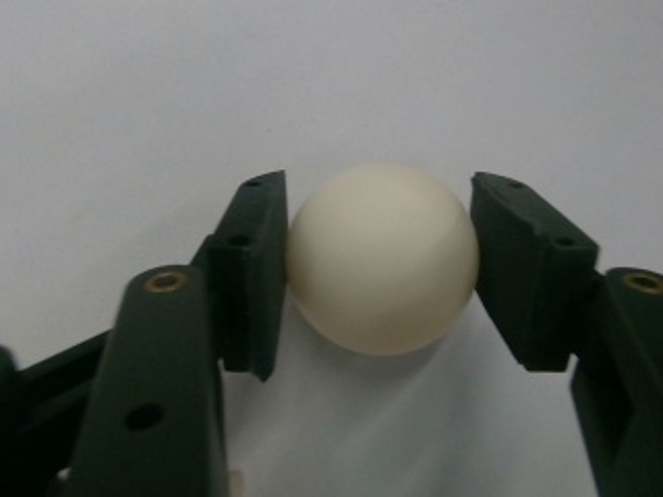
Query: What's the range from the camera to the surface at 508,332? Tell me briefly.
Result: About 0.087 metres from the camera.
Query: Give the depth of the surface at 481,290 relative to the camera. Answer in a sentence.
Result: Its depth is about 0.099 metres.
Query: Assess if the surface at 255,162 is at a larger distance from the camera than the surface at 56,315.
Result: yes
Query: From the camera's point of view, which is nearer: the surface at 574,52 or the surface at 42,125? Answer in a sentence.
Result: The surface at 42,125 is nearer the lens.
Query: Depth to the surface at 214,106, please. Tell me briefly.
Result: About 0.126 metres from the camera.
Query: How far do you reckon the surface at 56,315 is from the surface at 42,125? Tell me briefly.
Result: About 0.051 metres, straight-line.
